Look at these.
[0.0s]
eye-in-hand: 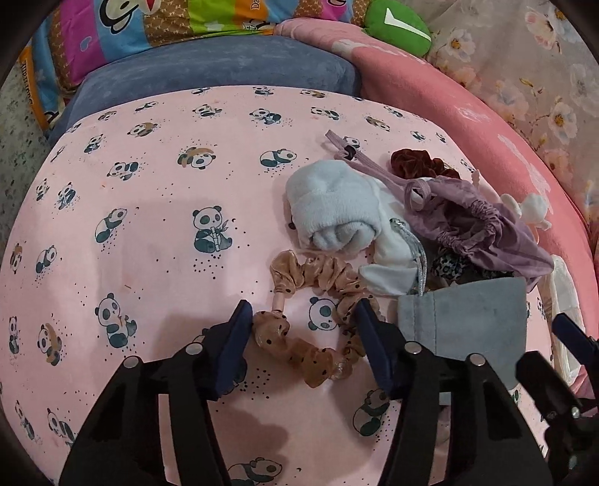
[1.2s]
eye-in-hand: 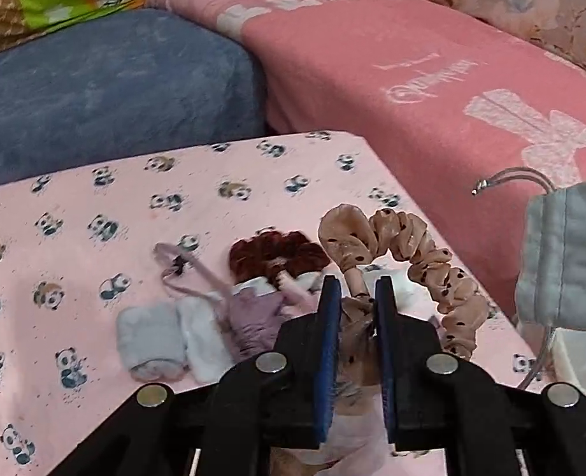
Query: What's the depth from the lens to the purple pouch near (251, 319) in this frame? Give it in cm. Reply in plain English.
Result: The purple pouch near (251, 319) is at a depth of 24.8 centimeters.
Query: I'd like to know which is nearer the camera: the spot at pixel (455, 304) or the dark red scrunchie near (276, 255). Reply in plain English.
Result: Of the spot at pixel (455, 304) and the dark red scrunchie near (276, 255), nearest the camera position is the spot at pixel (455, 304).
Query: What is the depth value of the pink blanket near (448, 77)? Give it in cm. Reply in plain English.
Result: The range from the camera to the pink blanket near (448, 77) is 57.8 centimeters.
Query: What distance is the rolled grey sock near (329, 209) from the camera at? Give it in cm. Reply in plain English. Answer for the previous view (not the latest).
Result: The depth of the rolled grey sock near (329, 209) is 12.1 centimeters.
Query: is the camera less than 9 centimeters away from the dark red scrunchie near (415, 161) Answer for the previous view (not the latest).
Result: no
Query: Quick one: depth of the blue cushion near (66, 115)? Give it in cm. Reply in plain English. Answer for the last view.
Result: The distance between the lens and the blue cushion near (66, 115) is 49.3 centimeters.
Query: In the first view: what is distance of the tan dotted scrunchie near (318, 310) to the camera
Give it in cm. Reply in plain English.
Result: The picture puts the tan dotted scrunchie near (318, 310) at a depth of 12.8 centimeters.
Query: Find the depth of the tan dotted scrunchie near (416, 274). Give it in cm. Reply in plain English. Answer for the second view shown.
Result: From where the picture was taken, the tan dotted scrunchie near (416, 274) is about 14.0 centimeters away.
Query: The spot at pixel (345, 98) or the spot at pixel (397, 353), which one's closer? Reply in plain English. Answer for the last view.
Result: From the camera's viewpoint, the closer of the spot at pixel (397, 353) and the spot at pixel (345, 98) is the spot at pixel (397, 353).
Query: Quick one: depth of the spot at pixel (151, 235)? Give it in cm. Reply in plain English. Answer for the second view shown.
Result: The depth of the spot at pixel (151, 235) is 36.4 centimeters.
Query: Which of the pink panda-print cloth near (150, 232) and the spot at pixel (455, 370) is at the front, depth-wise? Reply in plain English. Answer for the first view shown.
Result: Looking at the pink panda-print cloth near (150, 232) and the spot at pixel (455, 370), what sits nearer the lens is the spot at pixel (455, 370).
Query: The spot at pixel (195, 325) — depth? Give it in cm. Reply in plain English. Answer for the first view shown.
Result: The spot at pixel (195, 325) appears at a camera distance of 10.9 centimeters.
